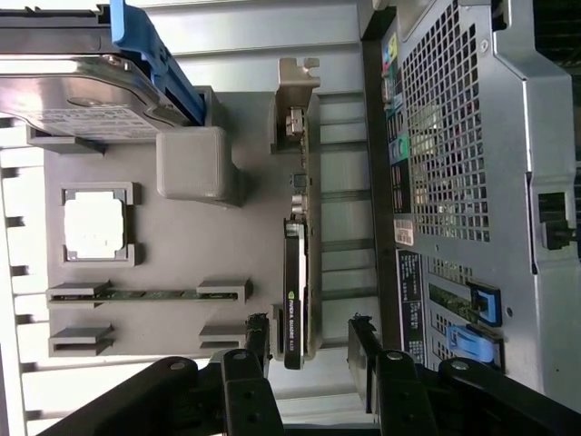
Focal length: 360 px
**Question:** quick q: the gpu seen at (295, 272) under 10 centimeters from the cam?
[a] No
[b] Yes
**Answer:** a

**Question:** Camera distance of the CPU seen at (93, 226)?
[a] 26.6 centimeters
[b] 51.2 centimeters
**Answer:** a

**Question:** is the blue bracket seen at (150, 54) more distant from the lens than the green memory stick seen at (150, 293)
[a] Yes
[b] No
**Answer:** b

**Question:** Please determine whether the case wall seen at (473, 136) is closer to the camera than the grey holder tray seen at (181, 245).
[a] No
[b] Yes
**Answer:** b

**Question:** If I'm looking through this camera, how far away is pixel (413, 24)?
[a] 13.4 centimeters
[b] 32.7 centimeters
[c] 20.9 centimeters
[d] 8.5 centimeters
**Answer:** c

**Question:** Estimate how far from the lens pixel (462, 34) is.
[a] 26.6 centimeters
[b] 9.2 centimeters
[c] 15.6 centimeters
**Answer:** c

